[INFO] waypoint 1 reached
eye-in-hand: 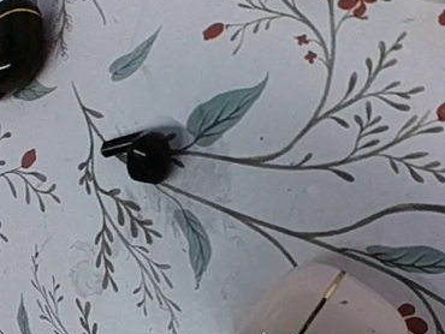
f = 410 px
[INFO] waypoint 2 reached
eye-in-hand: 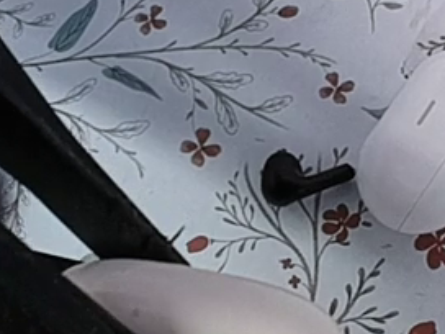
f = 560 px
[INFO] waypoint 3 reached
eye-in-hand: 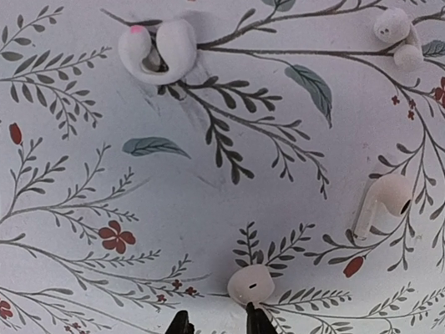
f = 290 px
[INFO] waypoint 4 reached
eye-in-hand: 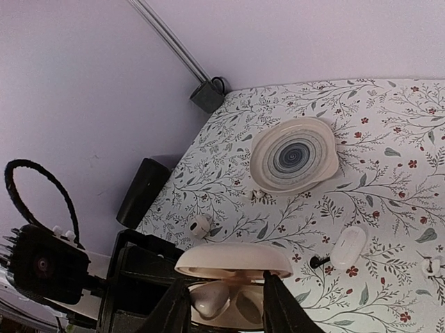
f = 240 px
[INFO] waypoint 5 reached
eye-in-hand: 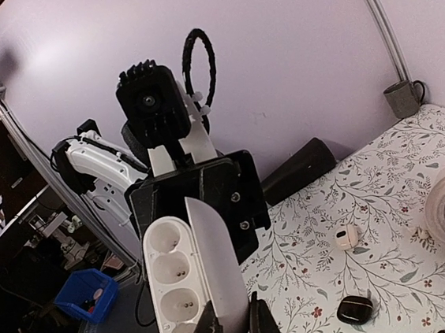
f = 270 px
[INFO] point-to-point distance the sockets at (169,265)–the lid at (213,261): 2 centimeters.
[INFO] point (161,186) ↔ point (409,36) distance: 74 centimeters.
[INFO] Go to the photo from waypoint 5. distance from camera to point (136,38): 59 centimeters.
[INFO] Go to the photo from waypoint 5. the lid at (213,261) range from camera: 10 centimeters.
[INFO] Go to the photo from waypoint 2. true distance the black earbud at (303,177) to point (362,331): 5 centimeters.
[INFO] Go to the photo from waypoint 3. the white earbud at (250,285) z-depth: 11 centimeters.
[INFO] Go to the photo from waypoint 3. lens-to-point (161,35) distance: 8 centimeters.
